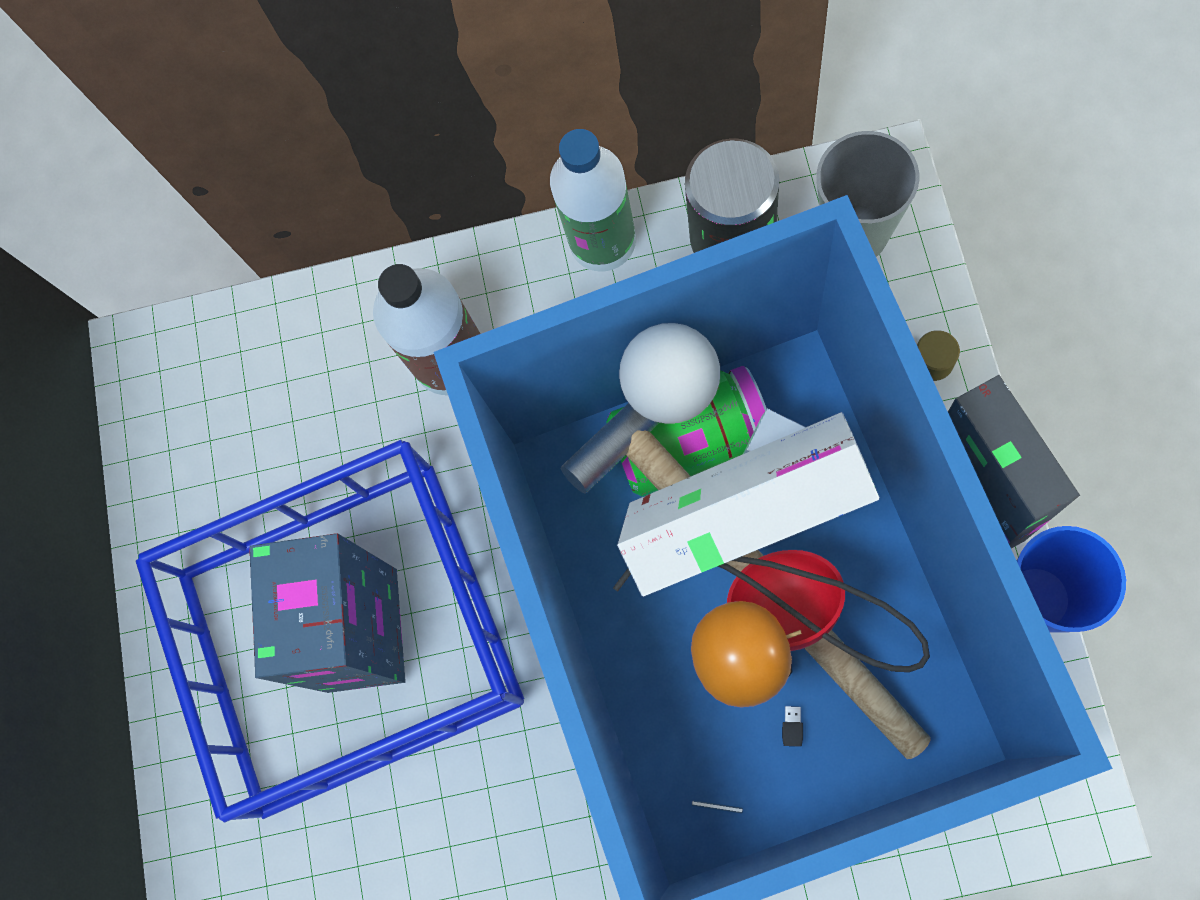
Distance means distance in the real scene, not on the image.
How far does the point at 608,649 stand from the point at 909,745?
0.795ft

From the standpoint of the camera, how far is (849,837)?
764mm

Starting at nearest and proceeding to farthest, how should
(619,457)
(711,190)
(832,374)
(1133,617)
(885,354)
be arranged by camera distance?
(885,354), (619,457), (711,190), (832,374), (1133,617)

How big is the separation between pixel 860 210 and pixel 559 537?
0.381m

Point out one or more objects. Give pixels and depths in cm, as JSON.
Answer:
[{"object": "cylinder", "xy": [939, 353], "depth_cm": 100.5}, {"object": "cup", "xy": [1073, 578], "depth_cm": 95.2}]

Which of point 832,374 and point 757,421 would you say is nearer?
point 757,421

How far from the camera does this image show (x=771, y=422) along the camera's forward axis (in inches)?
36.72

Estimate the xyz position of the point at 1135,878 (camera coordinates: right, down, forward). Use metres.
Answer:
(0.649, 0.519, 1.512)

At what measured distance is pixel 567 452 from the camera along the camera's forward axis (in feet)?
3.432

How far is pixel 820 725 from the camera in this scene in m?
0.968

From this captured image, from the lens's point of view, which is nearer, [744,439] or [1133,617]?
[744,439]

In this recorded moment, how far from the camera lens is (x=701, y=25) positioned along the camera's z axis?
1400 mm

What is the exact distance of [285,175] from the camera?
4.986 ft

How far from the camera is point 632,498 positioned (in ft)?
3.379

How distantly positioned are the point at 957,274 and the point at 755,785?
454 millimetres

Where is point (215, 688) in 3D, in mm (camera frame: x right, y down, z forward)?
(-309, 192, 1002)

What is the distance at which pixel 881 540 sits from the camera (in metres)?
0.999

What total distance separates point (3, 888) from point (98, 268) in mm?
1259
